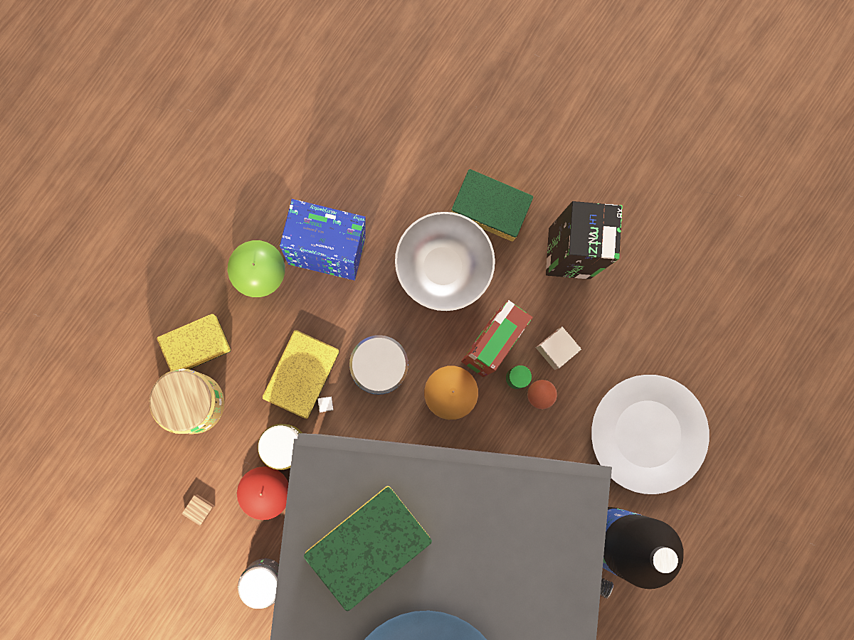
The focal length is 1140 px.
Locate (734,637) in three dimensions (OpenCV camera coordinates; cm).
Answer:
(44.8, 46.4, 166.5)

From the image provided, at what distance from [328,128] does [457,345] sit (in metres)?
0.379

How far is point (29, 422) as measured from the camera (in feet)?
5.390

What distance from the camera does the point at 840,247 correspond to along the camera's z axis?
1733 mm

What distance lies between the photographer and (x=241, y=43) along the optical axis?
1716 millimetres

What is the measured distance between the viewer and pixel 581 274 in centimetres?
167.1

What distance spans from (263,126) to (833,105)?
0.873 metres

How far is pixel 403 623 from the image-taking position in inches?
43.75

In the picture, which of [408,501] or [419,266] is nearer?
[408,501]

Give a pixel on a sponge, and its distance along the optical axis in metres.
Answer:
[367,548], 1.105 metres

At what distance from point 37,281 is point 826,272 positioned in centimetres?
117.6

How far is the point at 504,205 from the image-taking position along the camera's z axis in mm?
1671

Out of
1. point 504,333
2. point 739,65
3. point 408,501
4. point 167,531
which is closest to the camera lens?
point 408,501

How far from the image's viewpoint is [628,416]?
5.530 ft

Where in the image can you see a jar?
(186, 402)

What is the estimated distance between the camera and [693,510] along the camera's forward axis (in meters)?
1.681

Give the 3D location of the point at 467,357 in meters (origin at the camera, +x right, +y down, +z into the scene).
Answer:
(0.057, 0.052, 1.580)

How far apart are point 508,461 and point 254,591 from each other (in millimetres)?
548

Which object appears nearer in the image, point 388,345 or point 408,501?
point 408,501
